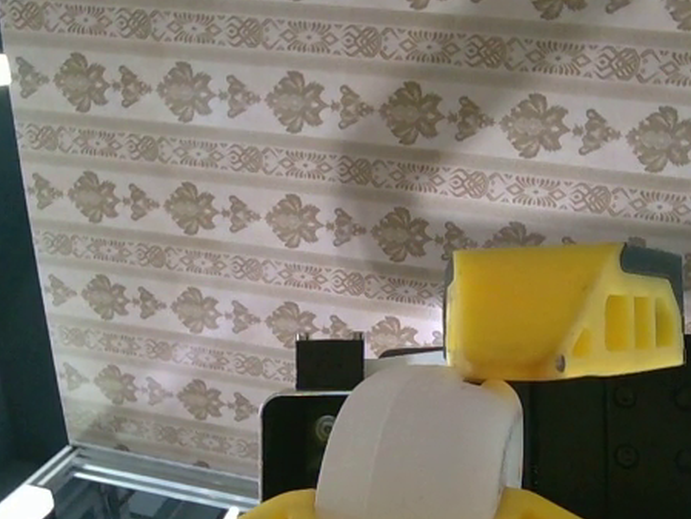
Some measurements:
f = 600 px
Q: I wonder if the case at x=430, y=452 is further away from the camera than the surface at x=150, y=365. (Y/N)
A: N
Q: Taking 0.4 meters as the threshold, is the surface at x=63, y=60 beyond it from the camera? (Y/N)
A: Y
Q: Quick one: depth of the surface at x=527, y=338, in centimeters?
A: 10.2 centimeters
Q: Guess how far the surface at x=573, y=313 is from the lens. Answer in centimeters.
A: 10.3 centimeters
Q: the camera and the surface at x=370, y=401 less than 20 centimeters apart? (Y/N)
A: Y
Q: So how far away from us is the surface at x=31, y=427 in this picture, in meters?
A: 3.156 meters
